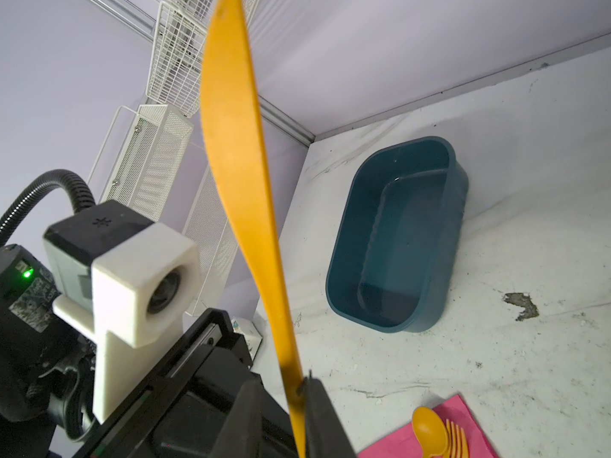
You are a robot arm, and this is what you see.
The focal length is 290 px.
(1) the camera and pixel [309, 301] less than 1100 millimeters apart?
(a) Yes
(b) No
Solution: (a) Yes
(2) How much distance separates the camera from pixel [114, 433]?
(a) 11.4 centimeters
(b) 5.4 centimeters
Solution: (a) 11.4 centimeters
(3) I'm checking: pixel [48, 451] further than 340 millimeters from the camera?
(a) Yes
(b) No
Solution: (b) No
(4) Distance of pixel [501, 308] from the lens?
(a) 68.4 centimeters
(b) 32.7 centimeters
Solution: (b) 32.7 centimeters
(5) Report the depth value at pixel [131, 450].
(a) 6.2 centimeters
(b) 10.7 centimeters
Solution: (b) 10.7 centimeters
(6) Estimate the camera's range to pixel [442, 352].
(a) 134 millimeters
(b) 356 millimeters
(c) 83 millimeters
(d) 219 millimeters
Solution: (b) 356 millimeters
